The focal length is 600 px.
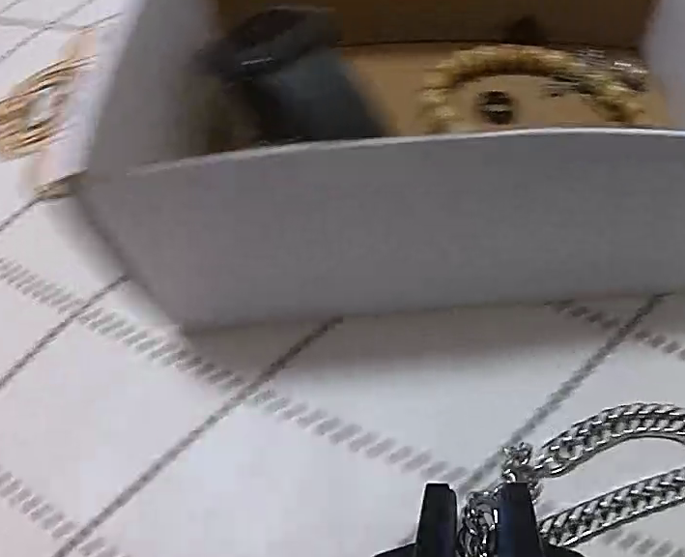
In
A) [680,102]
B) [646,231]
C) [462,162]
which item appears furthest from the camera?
[680,102]

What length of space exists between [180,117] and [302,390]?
0.277 ft

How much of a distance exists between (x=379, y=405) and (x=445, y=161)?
0.240 feet

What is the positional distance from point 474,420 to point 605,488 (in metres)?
0.039

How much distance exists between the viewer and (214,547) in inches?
5.50

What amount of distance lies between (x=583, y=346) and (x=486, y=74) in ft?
0.360

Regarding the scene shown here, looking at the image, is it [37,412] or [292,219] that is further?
[37,412]

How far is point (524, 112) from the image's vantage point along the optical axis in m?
0.199

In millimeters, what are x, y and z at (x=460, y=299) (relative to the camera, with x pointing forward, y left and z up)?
(158, -32, -6)

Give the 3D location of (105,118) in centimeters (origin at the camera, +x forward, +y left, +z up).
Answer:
(11.8, 5.2, 3.5)

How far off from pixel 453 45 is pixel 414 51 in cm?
1.5

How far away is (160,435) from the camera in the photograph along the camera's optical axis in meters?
0.156

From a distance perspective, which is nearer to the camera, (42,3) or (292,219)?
(292,219)

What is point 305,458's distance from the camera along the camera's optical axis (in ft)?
0.489

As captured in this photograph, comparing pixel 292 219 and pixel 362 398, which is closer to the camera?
pixel 292 219

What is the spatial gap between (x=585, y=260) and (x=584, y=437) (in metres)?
0.047

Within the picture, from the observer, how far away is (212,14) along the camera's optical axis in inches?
7.57

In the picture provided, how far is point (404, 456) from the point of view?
147 mm

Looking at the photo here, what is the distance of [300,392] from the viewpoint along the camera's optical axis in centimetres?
15.8

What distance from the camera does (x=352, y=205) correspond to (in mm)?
118

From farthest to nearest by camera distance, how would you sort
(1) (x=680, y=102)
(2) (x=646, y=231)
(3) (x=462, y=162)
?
(1) (x=680, y=102) → (2) (x=646, y=231) → (3) (x=462, y=162)

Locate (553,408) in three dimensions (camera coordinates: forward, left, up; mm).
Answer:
(148, -56, -35)

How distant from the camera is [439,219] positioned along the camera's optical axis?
0.124 m
